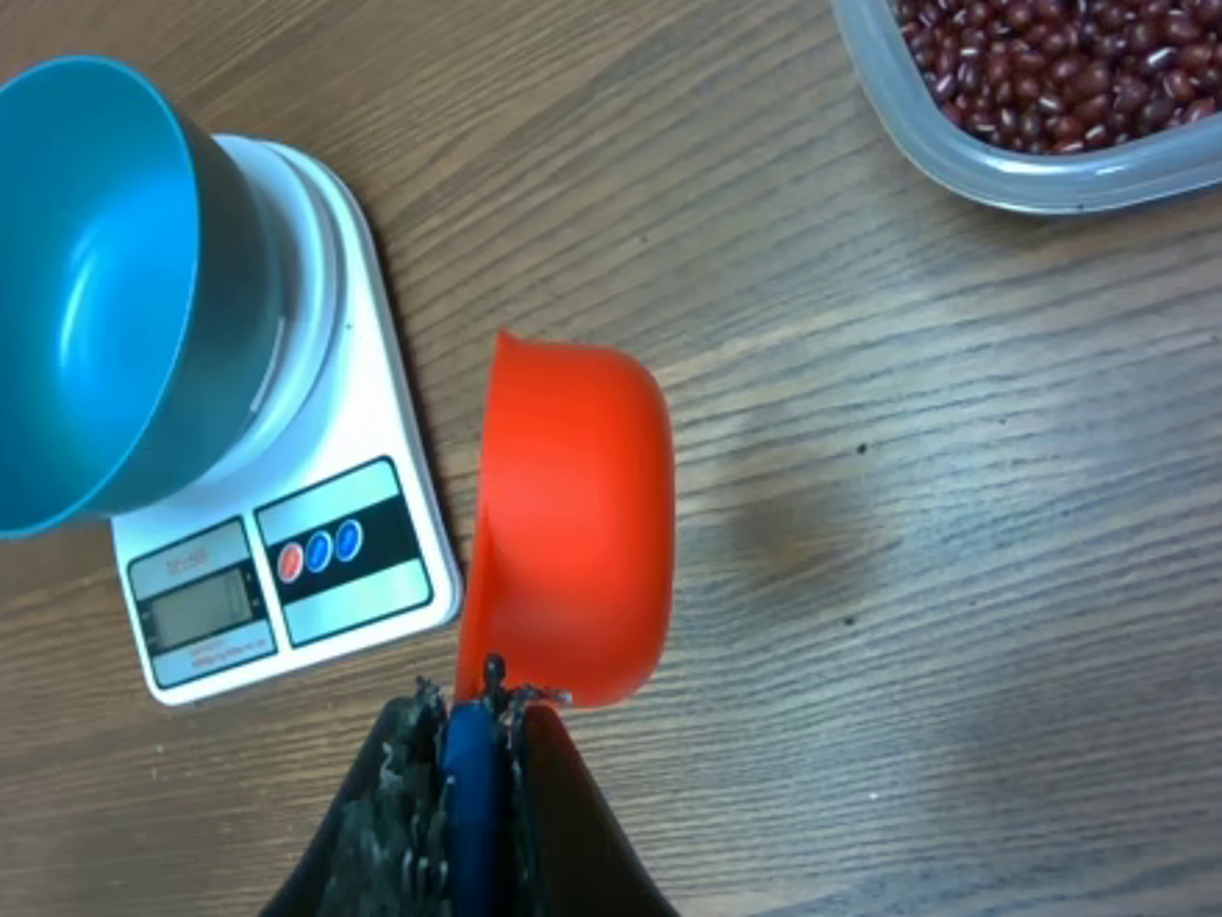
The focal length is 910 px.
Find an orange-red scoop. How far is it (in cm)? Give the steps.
Position in the image: (570, 573)
Edges: (558, 687), (595, 347)
Apparent size = sqrt((595 - 558)^2 + (687 - 347)^2) = 342 px
True size: about 5.3 cm
Distance from the camera = focal length * true size / apparent size = 910 * 5.3 / 342 = 14.1 cm
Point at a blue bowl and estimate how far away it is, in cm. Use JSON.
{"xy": [81, 301], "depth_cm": 38.1}
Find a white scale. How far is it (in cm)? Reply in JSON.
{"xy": [287, 565], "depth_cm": 34.3}
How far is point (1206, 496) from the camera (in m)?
0.230
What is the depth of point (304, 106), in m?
0.399
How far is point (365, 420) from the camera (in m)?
0.331
